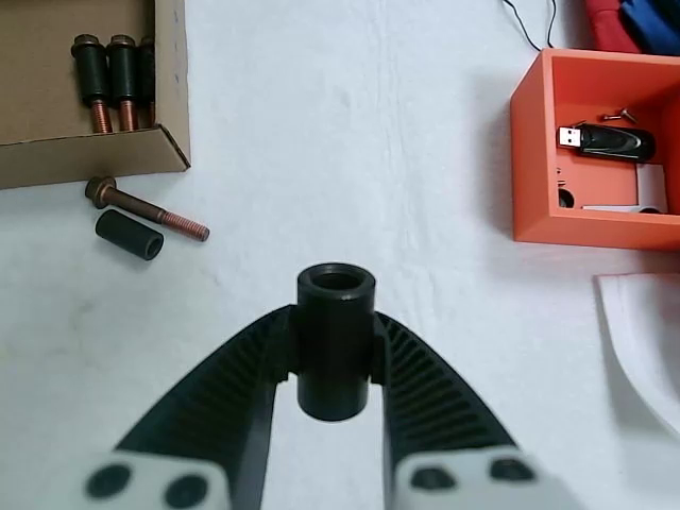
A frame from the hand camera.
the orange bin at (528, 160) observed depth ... 28 cm
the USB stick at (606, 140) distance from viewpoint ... 30 cm
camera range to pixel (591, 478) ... 26 cm
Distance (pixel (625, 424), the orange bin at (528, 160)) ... 16 cm
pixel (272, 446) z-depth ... 26 cm
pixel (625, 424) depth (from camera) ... 27 cm
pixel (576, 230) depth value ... 27 cm
